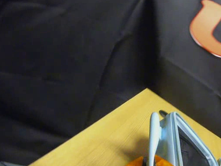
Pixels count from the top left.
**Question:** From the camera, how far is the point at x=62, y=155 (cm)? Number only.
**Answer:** 19.0

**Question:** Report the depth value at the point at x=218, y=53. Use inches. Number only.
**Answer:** 17.8

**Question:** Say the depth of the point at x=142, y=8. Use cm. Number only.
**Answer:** 58.5

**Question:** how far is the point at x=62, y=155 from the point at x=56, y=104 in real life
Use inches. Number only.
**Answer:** 21.6

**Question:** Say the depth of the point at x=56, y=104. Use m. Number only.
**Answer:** 0.697

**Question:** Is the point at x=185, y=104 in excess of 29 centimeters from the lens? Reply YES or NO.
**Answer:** YES

